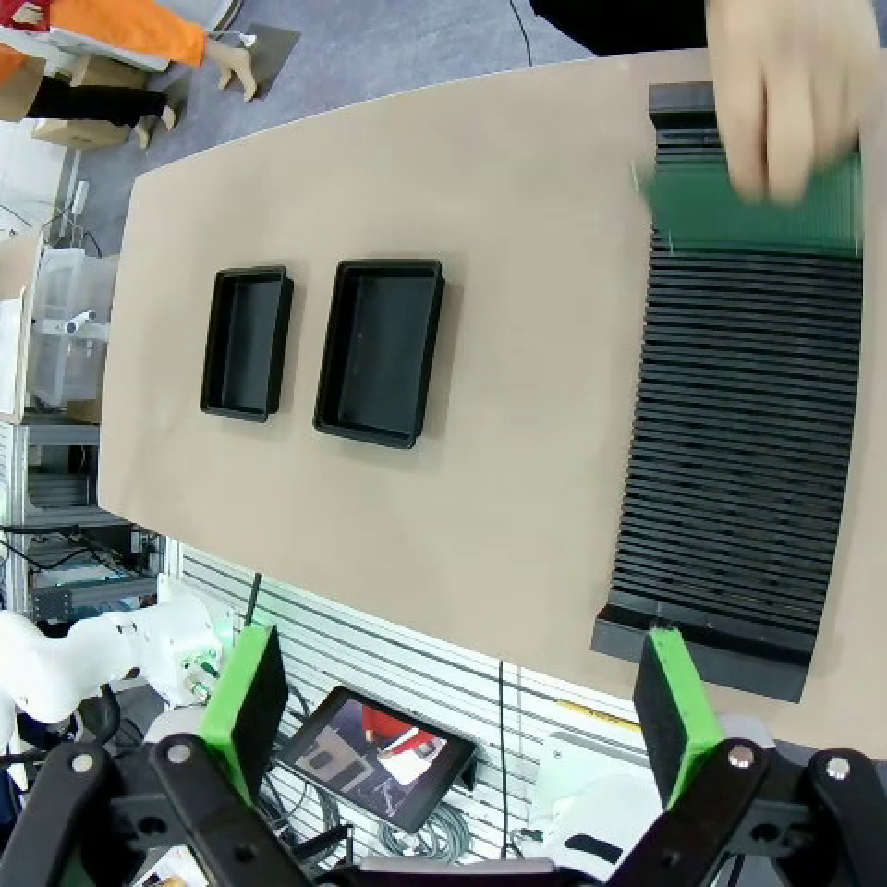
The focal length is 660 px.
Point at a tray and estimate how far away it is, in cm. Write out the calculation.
Position in the image: (383, 322)
Edge pixels: (365, 441), (392, 262)
Size in the image = √((392 − 365)² + (441 − 262)²) = 181 px
Actual size ≈ 18.9 cm
Depth = focal length × actual size ÷ size in the image = 660 × 18.9 ÷ 181 = 68.9 cm
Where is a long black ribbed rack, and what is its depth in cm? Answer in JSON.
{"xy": [753, 333], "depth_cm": 47.1}
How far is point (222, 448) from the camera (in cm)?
85.9
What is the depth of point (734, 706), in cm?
49.2
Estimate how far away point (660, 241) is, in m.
0.514
